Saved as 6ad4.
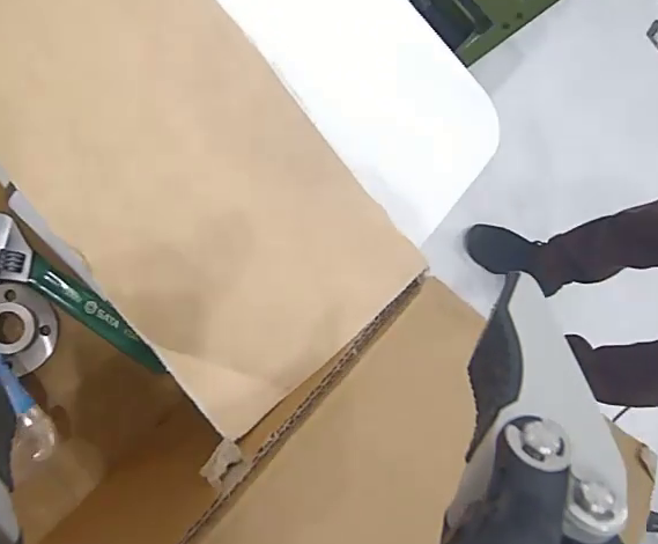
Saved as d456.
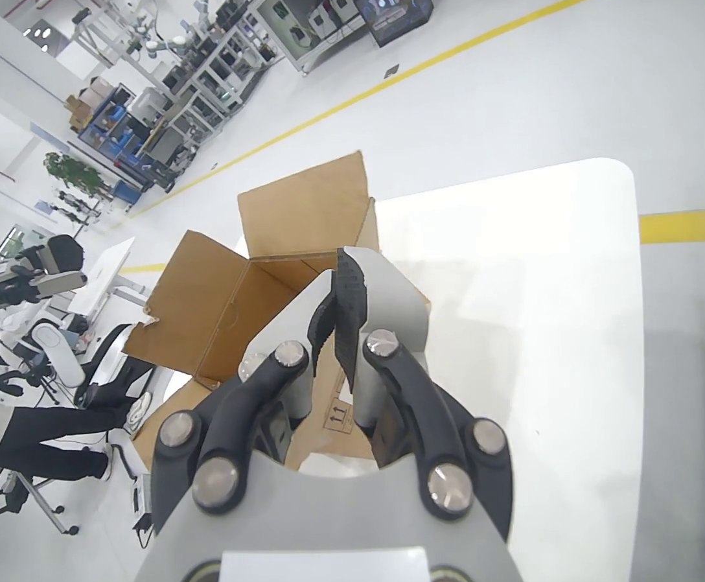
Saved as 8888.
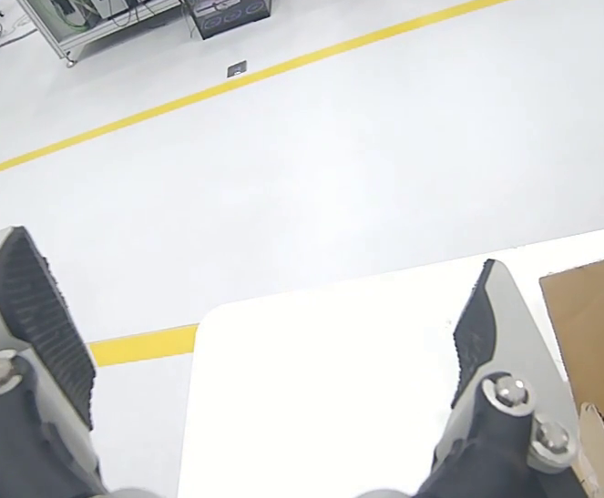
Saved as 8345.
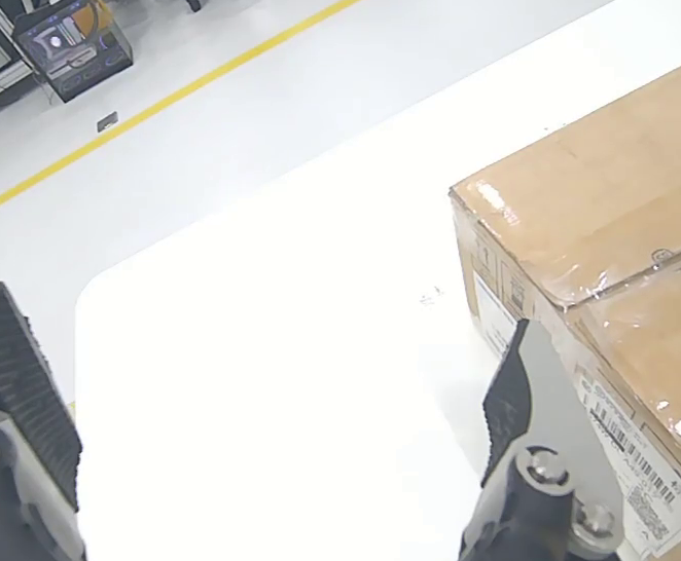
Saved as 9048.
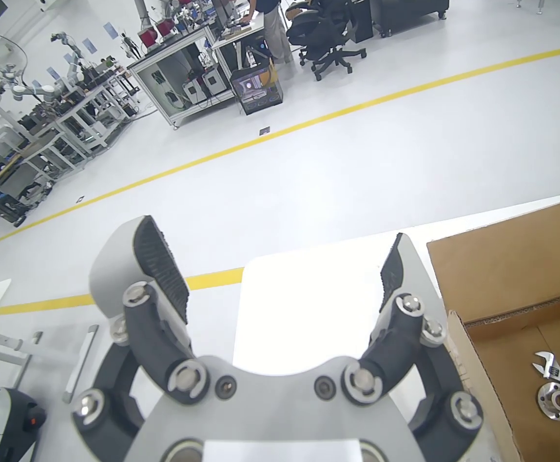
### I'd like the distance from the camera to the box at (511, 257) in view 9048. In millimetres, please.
292 mm

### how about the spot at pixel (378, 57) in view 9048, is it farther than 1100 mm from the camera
yes

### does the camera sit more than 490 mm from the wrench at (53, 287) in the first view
no

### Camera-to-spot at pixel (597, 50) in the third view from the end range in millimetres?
1682 mm

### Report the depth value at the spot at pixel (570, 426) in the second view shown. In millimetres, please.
329 mm

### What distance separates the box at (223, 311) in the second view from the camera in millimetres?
548 mm

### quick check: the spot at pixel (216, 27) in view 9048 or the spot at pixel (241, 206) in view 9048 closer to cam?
the spot at pixel (241, 206) in view 9048

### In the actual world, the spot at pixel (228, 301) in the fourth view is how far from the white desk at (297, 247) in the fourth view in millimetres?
104 mm

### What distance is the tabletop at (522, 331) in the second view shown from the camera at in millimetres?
396 mm

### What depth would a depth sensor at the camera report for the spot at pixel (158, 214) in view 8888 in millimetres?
1833 mm

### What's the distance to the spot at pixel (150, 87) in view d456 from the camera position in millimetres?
4780 mm

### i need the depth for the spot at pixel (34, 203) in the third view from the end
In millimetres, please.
2170 mm

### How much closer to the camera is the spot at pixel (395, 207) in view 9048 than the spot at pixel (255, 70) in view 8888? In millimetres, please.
943 mm

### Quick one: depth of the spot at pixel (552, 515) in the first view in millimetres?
79 mm

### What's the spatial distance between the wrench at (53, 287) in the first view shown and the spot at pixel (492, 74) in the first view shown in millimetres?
1456 mm

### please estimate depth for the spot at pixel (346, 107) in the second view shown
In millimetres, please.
2474 mm

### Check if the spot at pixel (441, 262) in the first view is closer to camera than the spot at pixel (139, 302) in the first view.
no

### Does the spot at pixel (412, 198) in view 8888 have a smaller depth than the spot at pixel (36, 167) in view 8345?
yes

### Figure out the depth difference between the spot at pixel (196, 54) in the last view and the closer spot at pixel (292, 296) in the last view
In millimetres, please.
2431 mm

